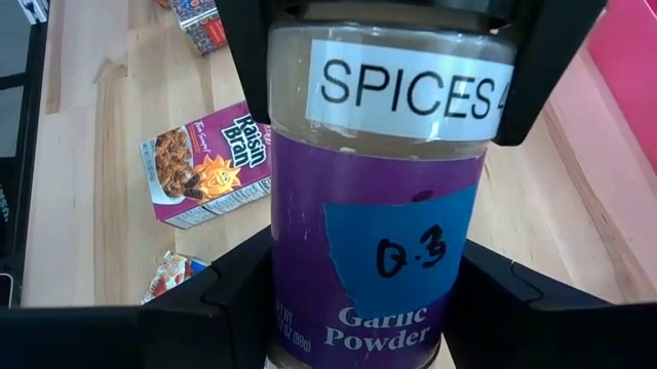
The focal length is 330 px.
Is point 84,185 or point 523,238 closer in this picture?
point 523,238

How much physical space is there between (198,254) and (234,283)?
241 millimetres

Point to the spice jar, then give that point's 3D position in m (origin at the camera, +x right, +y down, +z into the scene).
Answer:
(375,236), at (0.008, 0.009, 0.058)

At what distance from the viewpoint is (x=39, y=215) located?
310 millimetres

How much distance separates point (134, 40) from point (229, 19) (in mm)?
380

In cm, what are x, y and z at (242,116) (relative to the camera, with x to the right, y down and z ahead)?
(-7.0, -5.6, 27.7)

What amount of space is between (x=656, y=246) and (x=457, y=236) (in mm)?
299

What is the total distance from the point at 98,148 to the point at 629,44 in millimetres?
480

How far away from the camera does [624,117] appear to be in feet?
0.944

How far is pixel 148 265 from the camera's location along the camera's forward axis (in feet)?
0.938

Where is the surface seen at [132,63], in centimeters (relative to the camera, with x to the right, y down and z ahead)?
(-20.9, -13.0, 35.6)

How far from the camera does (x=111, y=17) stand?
0.380 meters

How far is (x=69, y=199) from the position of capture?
313mm

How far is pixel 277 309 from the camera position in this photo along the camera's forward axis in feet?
0.252

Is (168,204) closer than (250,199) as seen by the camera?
Yes

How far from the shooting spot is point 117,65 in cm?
35.7

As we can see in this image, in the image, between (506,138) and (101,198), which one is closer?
(506,138)

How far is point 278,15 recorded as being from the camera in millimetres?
63
